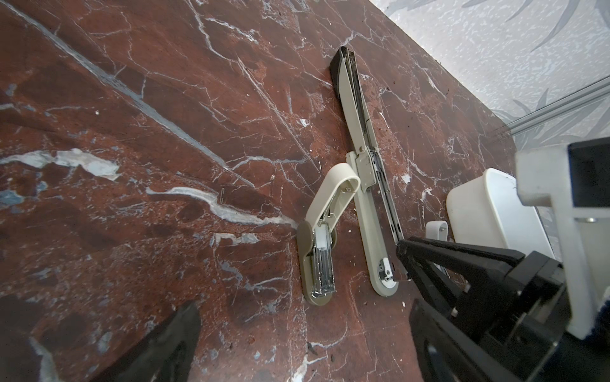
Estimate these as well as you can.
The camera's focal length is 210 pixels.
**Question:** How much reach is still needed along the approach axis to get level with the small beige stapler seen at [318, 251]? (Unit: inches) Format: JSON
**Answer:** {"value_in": 3.0}

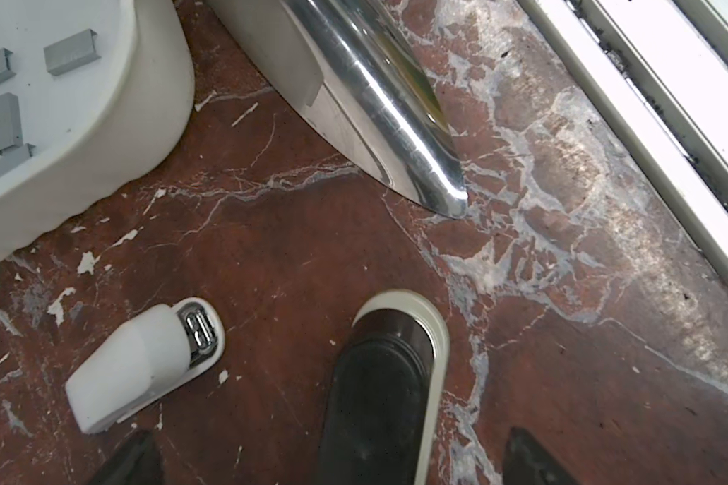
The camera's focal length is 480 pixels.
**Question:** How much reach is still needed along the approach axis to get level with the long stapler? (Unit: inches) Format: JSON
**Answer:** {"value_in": 0.8}

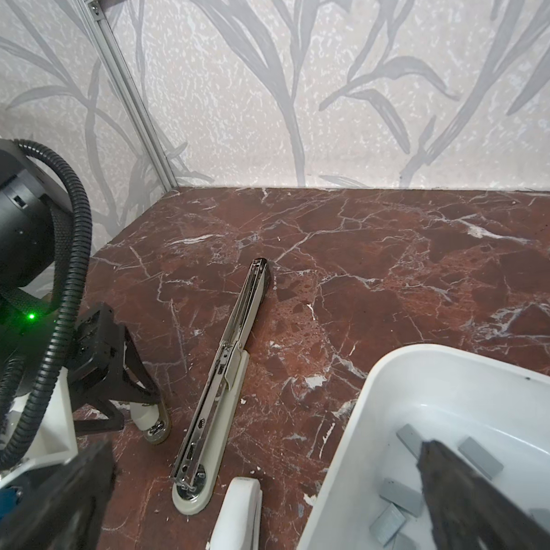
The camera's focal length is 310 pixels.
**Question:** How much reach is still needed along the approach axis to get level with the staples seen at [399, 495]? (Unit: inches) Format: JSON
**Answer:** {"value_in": 2.9}

